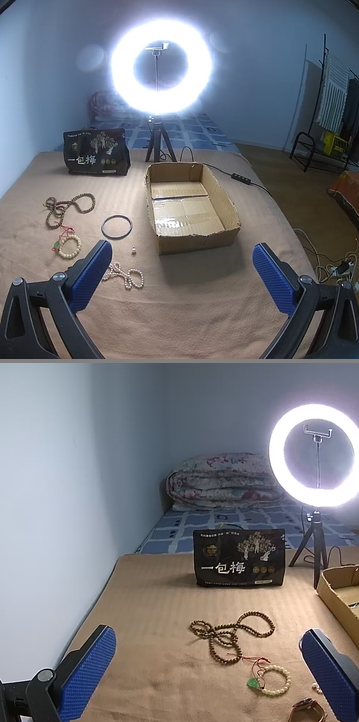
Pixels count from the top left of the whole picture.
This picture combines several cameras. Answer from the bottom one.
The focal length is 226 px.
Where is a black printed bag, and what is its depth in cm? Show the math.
Position in the image: (240, 558)
Opposite edges: (193, 557), (285, 558)
Size in the image = sqrt((285 - 193)^2 + (558 - 557)^2) = 92 px
True size ≈ 24.0 cm
Distance = focal length * true size / size in the image = 226 * 24.0 / 92 = 59.0 cm
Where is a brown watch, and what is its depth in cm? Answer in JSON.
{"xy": [306, 716], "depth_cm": 26.6}
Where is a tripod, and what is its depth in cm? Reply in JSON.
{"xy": [317, 534], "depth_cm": 55.1}
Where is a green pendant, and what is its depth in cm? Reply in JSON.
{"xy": [253, 683], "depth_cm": 33.7}
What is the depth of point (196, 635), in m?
0.448
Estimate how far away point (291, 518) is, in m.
1.133
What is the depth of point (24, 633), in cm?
30.0
